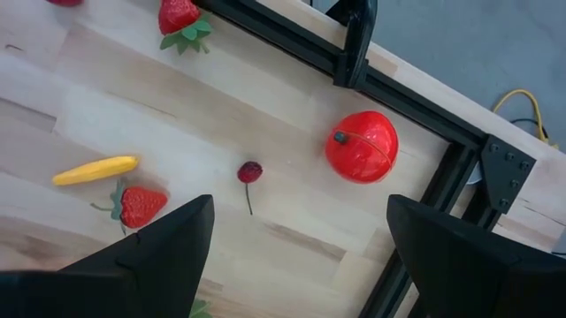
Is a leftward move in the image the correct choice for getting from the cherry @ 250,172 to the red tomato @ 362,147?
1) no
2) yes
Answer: 1)
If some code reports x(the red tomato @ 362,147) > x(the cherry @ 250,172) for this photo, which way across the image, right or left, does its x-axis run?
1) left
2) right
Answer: 2)
